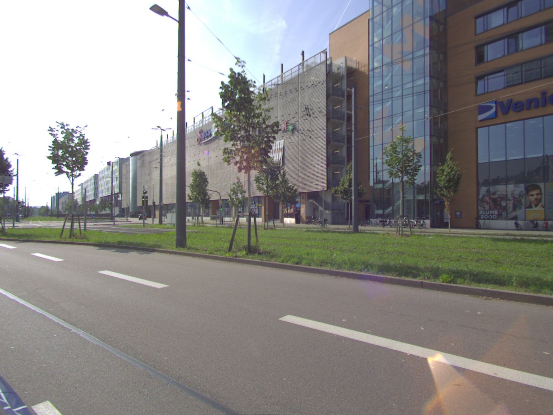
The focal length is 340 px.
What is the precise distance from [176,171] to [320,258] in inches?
250

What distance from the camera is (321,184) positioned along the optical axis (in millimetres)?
47423

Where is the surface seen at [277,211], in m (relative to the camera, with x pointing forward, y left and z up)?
(60.31, -0.19, -0.69)

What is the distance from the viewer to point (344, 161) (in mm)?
48797

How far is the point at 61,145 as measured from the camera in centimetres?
1699

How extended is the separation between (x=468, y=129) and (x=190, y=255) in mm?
36776

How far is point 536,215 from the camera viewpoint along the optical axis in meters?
33.2

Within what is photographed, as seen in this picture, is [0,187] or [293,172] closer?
[0,187]

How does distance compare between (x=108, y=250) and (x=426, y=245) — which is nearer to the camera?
(x=108, y=250)

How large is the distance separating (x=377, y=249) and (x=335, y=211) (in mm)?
33947

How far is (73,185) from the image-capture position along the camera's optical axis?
705 inches

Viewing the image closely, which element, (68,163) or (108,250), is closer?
(108,250)

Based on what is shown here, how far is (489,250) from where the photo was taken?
12.8m

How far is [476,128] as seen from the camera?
1469 inches

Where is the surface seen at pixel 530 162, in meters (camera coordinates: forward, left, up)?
(33.68, -24.16, 4.21)

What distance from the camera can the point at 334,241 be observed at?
732 inches

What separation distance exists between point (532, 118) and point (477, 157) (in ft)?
18.8

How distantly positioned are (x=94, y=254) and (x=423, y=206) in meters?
38.2

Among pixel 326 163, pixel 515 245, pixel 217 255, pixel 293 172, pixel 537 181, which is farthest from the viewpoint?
pixel 293 172

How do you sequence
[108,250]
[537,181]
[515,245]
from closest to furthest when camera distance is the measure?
[108,250], [515,245], [537,181]

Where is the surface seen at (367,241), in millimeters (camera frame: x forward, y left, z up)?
(18196, -4750, -1752)

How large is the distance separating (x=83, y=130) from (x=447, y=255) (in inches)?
729

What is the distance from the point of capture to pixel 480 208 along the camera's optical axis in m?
36.9
